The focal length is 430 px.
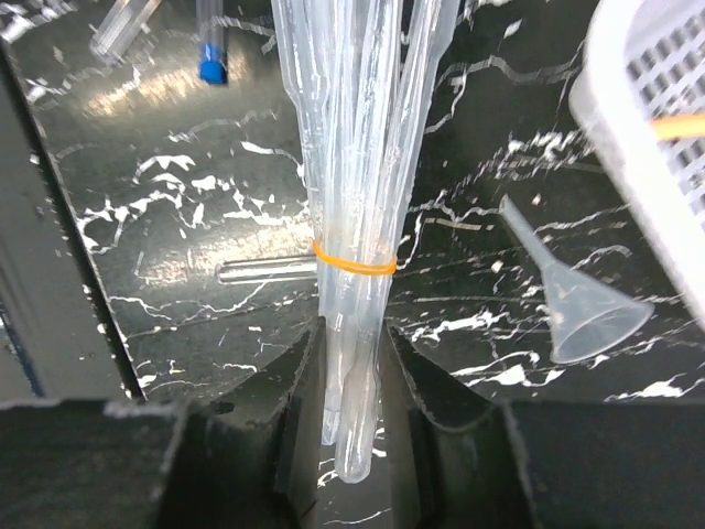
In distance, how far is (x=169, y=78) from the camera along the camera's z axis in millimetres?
254

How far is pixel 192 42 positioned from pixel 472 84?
6.58 inches

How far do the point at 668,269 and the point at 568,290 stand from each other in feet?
0.224

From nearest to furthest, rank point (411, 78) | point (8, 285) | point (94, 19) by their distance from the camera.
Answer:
point (411, 78) → point (94, 19) → point (8, 285)

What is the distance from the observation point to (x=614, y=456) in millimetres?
31

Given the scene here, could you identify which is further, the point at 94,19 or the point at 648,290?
the point at 648,290

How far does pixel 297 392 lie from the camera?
95 mm

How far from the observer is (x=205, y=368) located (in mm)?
297

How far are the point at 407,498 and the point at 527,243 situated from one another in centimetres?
22.0

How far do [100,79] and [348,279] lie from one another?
0.225 metres

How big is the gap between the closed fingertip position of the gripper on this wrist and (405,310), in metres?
0.144

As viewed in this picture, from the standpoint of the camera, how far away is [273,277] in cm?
28.3

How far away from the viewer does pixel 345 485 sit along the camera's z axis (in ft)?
1.046

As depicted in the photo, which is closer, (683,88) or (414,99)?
(414,99)

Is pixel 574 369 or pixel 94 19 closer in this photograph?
pixel 94 19

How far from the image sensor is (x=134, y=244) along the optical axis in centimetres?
27.7

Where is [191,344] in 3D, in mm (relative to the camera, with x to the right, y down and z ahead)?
(-113, 51, 293)

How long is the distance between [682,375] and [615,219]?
12.8 centimetres

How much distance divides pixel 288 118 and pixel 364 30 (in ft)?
0.530

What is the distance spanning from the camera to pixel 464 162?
10.55 inches

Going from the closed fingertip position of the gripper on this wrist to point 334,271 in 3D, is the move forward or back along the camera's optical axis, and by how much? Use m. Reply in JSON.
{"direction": "back", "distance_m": 0.022}

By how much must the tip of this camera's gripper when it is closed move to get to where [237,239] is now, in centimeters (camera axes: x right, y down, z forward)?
(-7.5, -3.8, 12.8)

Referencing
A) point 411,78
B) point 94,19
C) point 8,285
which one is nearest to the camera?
point 411,78

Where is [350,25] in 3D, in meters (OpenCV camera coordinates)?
(-0.002, -0.061, 0.107)

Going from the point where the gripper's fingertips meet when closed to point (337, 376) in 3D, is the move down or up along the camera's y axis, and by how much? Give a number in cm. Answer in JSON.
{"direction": "down", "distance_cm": 2.3}

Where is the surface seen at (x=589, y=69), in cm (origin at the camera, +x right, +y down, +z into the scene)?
(8.7, -7.4, 15.9)

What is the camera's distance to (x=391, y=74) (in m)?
0.111
